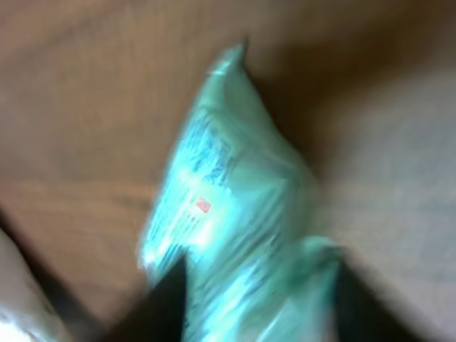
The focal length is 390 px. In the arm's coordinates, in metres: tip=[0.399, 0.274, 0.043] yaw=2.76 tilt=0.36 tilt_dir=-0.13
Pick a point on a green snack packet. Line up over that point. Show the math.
Green snack packet: at (228, 217)
Spot straight below the gripper: (268, 244)
Offset right in the picture: about -0.012 m
Offset up in the picture: about 0.005 m
Picture right, in the arm's axes = (cos(yaw), sin(yaw)) = (cos(2.76), sin(2.76)) = (-0.928, 0.372)
Picture up, in the arm's axes = (-sin(yaw), cos(yaw)) = (-0.372, -0.928)
Move = offset right * picture right + offset up * picture up = -0.012 * (-0.928, 0.372) + 0.005 * (-0.372, -0.928) = (0.009, -0.009) m
Goal = tip + move = (0.399, 0.274) + (0.009, -0.009) = (0.408, 0.265) m
Length of the move = sqrt(0.009^2 + (-0.009)^2) = 0.013 m
Already lined up (within 0.02 m)? 0.013 < 0.02, so yes
